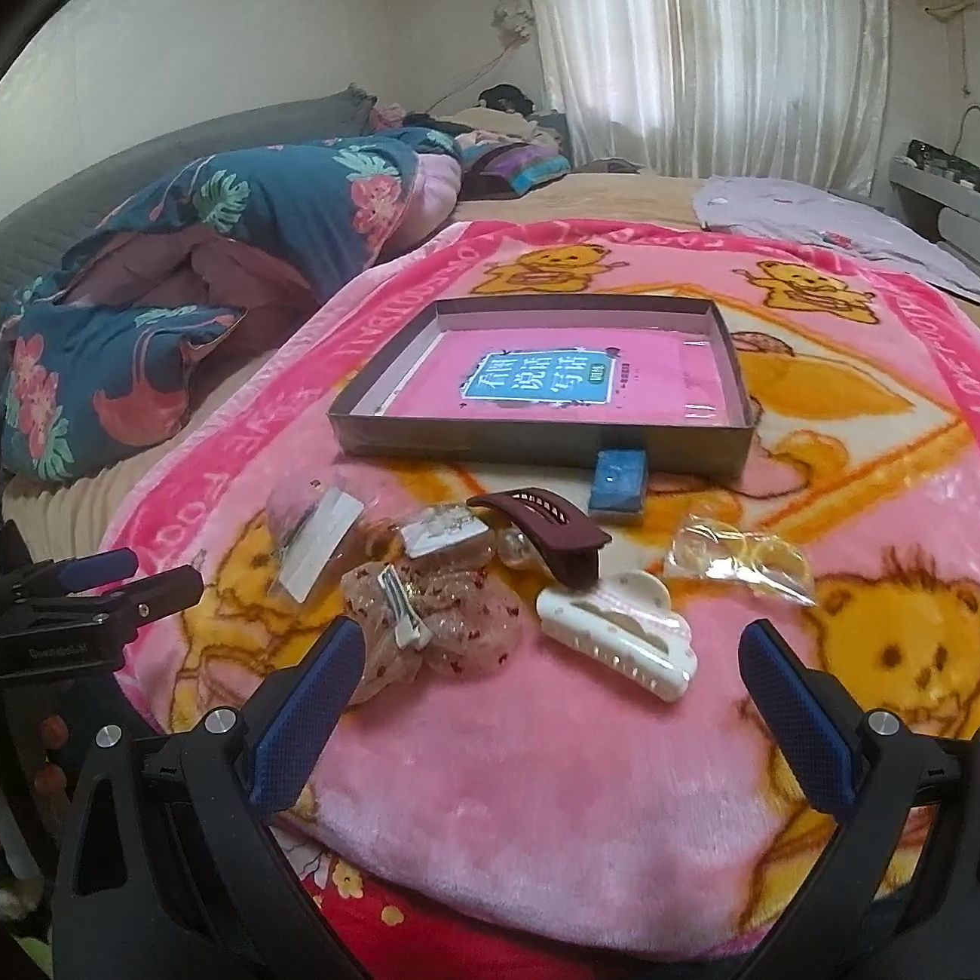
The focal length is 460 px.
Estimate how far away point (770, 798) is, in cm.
15.4
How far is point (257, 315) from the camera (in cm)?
57.7
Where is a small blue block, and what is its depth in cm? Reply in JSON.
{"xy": [620, 476], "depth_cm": 26.6}
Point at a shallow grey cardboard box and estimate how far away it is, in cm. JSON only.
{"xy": [541, 442], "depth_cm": 29.5}
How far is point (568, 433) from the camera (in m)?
0.29
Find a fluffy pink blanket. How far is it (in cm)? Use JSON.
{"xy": [895, 423], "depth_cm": 31.5}
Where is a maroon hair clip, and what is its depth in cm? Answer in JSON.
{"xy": [549, 528], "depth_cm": 20.6}
